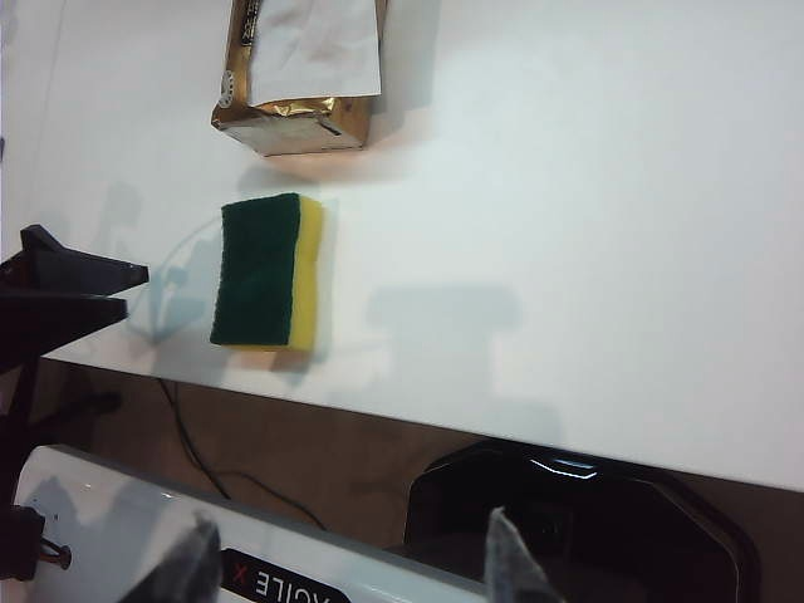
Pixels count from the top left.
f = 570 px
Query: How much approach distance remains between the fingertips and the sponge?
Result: 27.2 cm
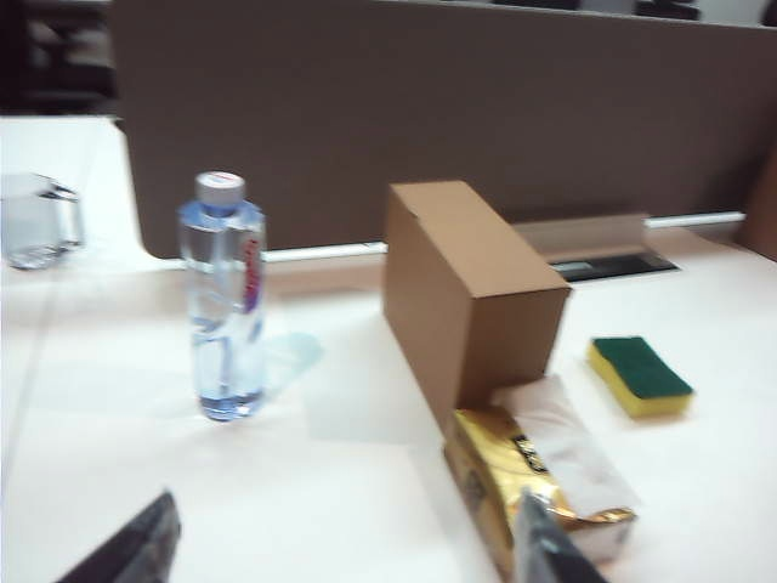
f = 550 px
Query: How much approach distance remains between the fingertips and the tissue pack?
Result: 24.2 cm
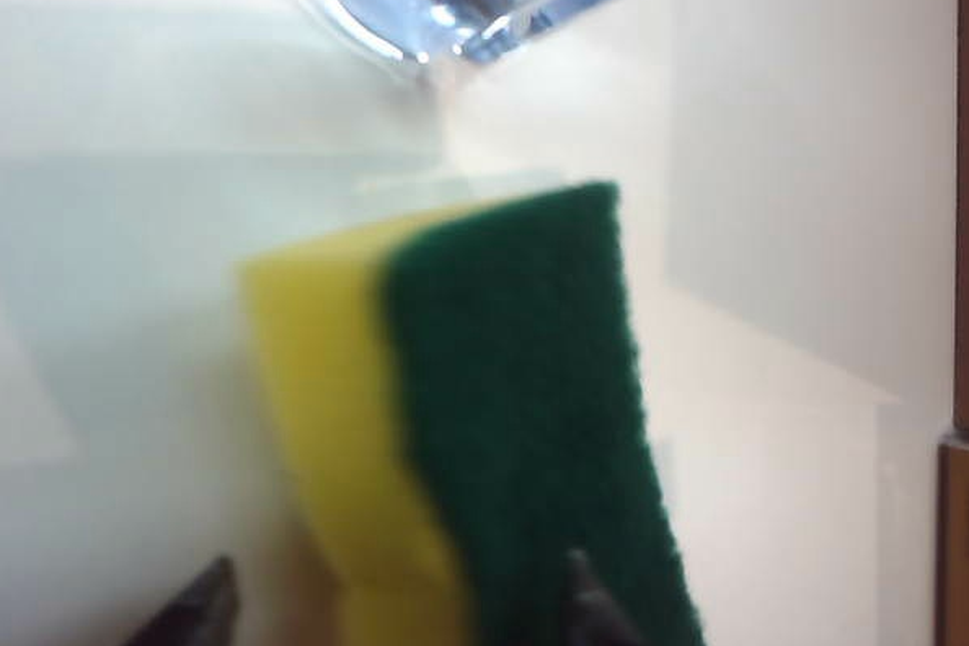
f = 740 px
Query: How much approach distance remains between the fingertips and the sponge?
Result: 3.4 cm
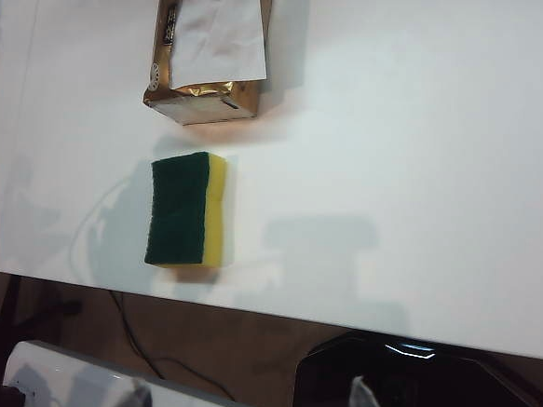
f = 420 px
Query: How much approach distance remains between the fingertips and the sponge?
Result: 27.0 cm
